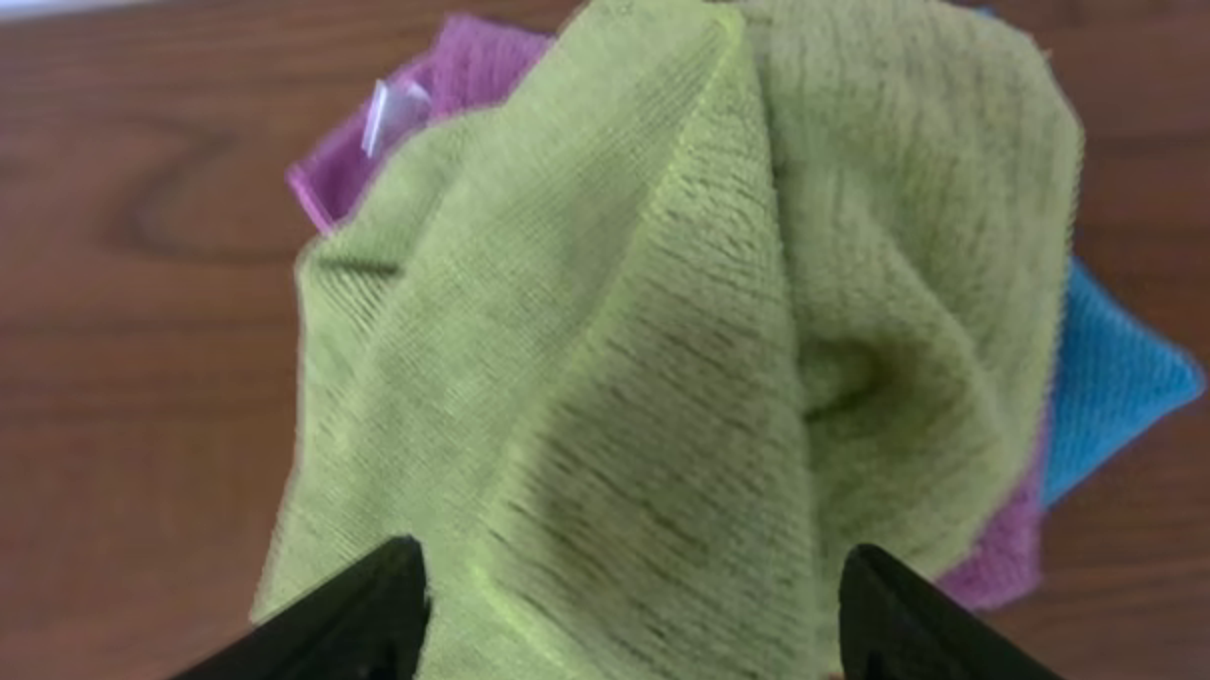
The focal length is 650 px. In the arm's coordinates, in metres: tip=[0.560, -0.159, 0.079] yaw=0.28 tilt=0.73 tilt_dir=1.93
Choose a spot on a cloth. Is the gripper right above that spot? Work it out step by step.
Cloth: at (559, 279)
Spot straight below the gripper: (653, 576)
Gap right in the image ≈ -0.016 m
Gap up in the image ≈ 0.058 m
Image right, in the arm's axes = (cos(yaw), sin(yaw)) = (cos(0.28), sin(0.28)) = (0.961, 0.276)
Image up, in the arm's axes = (-sin(yaw), cos(yaw)) = (-0.276, 0.961)
Move = gap right × image right + gap up × image up = -0.016 × (0.961, 0.276) + 0.058 × (-0.276, 0.961) = (-0.031, 0.051) m
Goal = tip + move = (0.560, -0.159) + (-0.031, 0.051) = (0.529, -0.108) m
Distance to move = √((-0.031)² + 0.051²) = 0.060 m
Lined up (within 0.02 m)? 0.060 ≥ 0.02, so no
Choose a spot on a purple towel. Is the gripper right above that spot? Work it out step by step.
Purple towel: at (483, 57)
Spot straight below the gripper: (653, 576)
Gap right in the image ≈ -0.049 m
Gap up in the image ≈ 0.147 m
Image right, in the arm's axes = (cos(yaw), sin(yaw)) = (cos(0.28), sin(0.28)) = (0.961, 0.276)
Image up, in the arm's axes = (-sin(yaw), cos(yaw)) = (-0.276, 0.961)
Move = gap right × image right + gap up × image up = -0.049 × (0.961, 0.276) + 0.147 × (-0.276, 0.961) = (-0.088, 0.128) m
Goal = tip + move = (0.560, -0.159) + (-0.088, 0.128) = (0.472, -0.031) m
Distance to move = √((-0.088)² + 0.128²) = 0.155 m
Lined up (within 0.02 m)? 0.155 ≥ 0.02, so no
